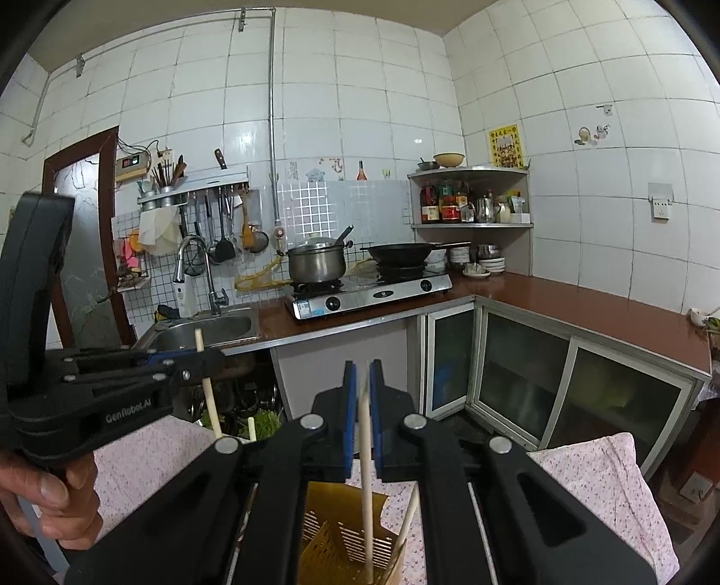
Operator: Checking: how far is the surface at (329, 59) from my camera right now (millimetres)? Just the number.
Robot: 1242
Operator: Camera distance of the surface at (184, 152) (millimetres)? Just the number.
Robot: 1087
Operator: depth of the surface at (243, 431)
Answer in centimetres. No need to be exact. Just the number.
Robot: 102
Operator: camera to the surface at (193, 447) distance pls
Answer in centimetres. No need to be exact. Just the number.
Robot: 39
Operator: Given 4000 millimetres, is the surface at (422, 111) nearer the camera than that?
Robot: yes
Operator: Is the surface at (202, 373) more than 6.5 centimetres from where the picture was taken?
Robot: yes
